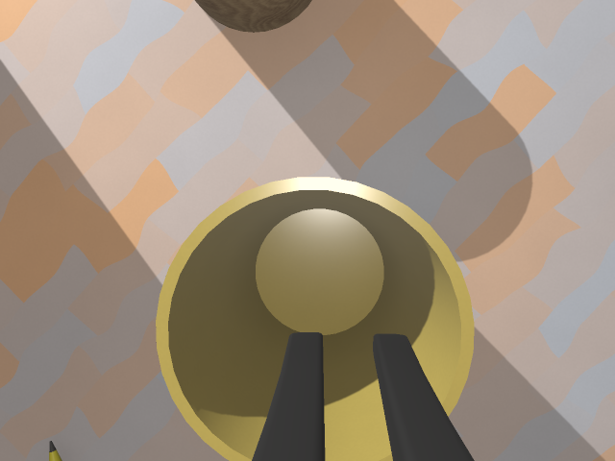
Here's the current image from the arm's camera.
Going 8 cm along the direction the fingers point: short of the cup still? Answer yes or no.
yes

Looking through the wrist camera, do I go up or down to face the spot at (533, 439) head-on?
down

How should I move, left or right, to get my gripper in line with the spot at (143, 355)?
left

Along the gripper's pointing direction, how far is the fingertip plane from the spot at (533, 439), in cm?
9.6 cm

